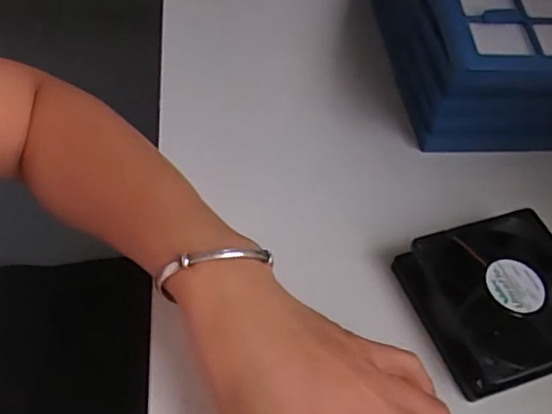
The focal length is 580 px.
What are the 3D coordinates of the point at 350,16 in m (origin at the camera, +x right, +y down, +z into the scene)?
(0.085, -0.222, 0.682)

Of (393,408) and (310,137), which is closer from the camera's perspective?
(393,408)

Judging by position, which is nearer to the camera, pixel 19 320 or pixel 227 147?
pixel 19 320

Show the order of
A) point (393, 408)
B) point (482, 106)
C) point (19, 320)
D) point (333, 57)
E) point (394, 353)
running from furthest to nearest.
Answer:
1. point (333, 57)
2. point (19, 320)
3. point (482, 106)
4. point (394, 353)
5. point (393, 408)

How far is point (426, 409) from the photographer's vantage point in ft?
0.95

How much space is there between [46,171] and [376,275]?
22.9 centimetres

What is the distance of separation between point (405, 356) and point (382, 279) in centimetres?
8.7

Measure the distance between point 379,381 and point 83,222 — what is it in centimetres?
20.1

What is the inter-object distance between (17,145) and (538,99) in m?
0.36

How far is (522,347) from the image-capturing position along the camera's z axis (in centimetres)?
35.0

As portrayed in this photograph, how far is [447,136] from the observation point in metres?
0.45

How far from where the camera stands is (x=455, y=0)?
0.41 metres

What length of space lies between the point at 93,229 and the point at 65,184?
0.03 metres

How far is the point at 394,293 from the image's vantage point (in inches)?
15.65

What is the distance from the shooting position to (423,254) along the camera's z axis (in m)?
0.37

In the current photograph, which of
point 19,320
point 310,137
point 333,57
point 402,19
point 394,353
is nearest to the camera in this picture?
point 394,353

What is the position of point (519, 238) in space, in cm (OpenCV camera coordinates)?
(15.4, 2.0, 39.3)

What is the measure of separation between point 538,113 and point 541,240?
4.05 inches

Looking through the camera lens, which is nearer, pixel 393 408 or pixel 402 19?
pixel 393 408

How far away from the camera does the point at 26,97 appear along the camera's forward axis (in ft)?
1.19

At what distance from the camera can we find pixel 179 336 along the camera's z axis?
0.34 m

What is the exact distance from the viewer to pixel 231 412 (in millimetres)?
283

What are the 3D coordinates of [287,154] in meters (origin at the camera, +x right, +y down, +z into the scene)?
(0.015, -0.079, 0.873)
